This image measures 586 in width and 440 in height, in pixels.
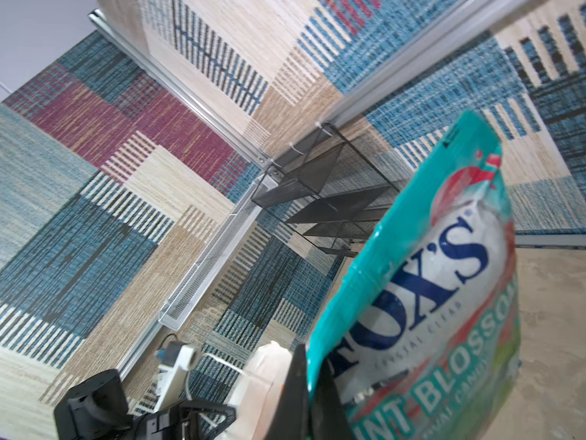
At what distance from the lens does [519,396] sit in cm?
31.9

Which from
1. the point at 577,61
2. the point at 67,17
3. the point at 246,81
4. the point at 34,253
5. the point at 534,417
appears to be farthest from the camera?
the point at 67,17

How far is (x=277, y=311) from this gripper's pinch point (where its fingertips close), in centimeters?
77.8

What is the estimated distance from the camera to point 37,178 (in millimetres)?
615

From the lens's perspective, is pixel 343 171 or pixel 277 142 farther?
pixel 277 142

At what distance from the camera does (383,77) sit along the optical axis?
31.0 cm

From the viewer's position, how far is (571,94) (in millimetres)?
259

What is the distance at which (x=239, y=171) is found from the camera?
31.89 inches

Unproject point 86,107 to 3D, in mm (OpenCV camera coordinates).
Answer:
(-521, -265, 657)

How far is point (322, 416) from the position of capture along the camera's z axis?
6.2 centimetres

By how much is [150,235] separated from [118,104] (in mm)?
335

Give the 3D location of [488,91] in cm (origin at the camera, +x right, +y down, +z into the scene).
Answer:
(25.5, -15.7, 30.4)

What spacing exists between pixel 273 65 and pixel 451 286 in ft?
1.619

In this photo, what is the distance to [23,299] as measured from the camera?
0.597 metres

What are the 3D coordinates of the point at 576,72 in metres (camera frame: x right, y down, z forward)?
(0.303, -0.147, 0.242)

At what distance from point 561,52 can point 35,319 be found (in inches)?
39.77

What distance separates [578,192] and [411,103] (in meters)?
0.271

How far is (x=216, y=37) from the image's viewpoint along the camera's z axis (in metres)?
0.488

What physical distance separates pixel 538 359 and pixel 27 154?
1.045m

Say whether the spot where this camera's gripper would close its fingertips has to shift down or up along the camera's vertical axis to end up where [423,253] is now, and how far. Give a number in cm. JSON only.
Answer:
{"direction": "up", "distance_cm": 3.9}

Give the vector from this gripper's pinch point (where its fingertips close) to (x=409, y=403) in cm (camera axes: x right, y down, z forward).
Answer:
(3.4, 1.0, -1.2)

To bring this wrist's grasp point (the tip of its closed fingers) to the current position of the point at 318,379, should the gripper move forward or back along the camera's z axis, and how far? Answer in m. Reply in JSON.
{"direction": "back", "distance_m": 0.021}

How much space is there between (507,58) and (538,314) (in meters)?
0.340

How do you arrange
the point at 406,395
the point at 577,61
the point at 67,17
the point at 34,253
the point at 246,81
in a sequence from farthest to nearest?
the point at 67,17 → the point at 34,253 → the point at 246,81 → the point at 577,61 → the point at 406,395

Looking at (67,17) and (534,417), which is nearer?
(534,417)

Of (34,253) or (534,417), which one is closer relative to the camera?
(534,417)

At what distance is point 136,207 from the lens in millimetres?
691
